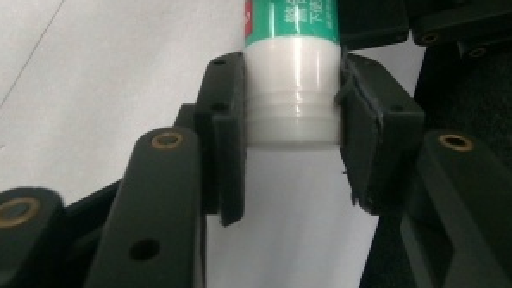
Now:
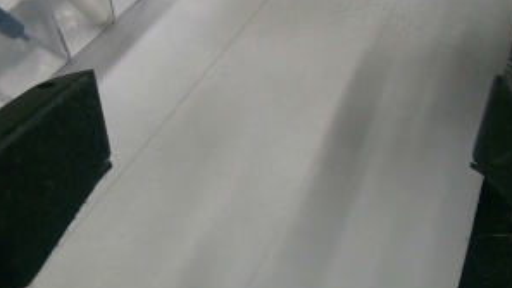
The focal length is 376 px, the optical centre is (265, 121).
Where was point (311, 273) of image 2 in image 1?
[220, 260]
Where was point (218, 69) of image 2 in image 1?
[68, 13]
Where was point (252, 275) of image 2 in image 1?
hidden
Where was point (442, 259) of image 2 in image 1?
[360, 212]
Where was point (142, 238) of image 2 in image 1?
hidden
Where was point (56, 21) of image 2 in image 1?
out of view
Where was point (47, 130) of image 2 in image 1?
on the gripper
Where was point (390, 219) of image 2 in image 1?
[307, 180]
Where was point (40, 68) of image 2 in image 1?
out of view
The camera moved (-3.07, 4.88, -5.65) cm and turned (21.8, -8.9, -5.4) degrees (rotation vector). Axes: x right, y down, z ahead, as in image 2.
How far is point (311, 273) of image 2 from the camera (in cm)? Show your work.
Match in image 1: (220, 260)
Lens distortion: small
Without the rotation = (220, 260) rotated by (-21.8, 8.9, 5.4) degrees = (251, 454)
Shift in y = 454 - 273 = 181 px
Pixels from centre = 454 - 121 = 333 px
Depth = (focal length * move down - pixels from centre * move ahead) / shift = (376 * 4.88 - 333 * (-5.65)) / 181 = (1834.88 - (-1881.45)) / 181 = 3716.33 / 181 = 20.5 cm
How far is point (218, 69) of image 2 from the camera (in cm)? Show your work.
Match in image 1: (68, 13)
Lens distortion: small
Without the rotation = (68, 13) rotated by (-21.8, 8.9, 5.4) degrees = (147, 148)
Shift in y = 148 - 69 = 79 px
Pixels from centre = 148 - 121 = 27 px
Depth = (focal length * move down - pixels from centre * move ahead) / shift = (376 * 4.88 - 27 * (-5.65)) / 79 = (1834.88 - (-152.55)) / 79 = 1987.43 / 79 = 25.2 cm
